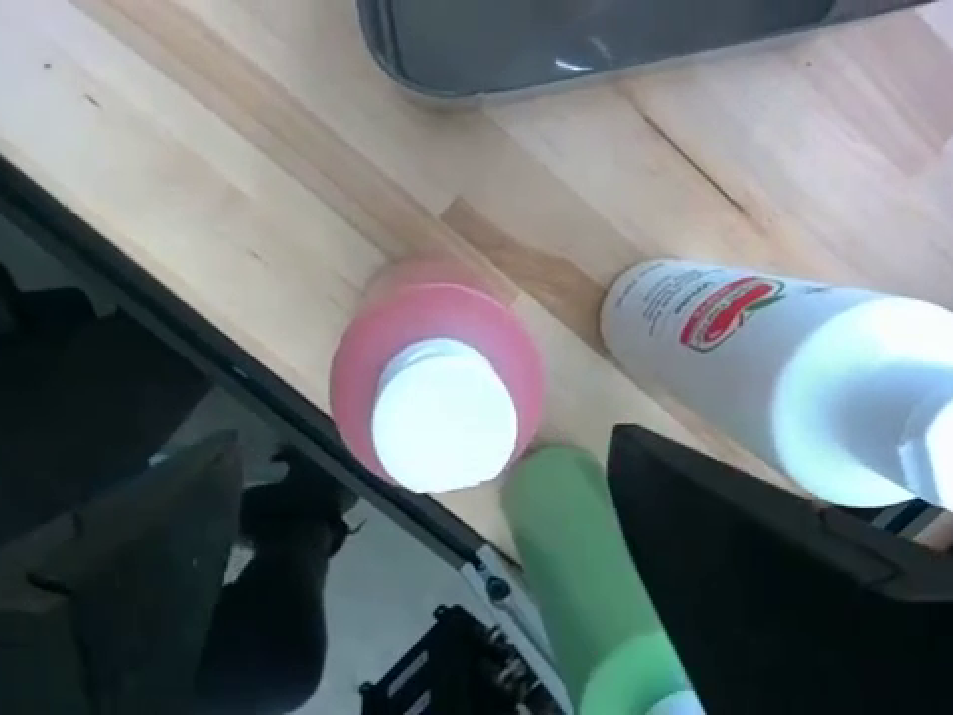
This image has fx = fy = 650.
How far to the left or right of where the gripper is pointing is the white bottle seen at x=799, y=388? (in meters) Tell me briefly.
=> It comes to 0.082 m right.
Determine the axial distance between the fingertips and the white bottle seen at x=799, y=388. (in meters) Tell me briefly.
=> Roughly 0.035 m.
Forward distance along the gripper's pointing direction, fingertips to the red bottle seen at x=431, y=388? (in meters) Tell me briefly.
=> Around 0.014 m forward.
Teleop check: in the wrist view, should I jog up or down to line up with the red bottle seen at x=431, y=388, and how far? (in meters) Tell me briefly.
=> Moving 0.008 m up aligns it.
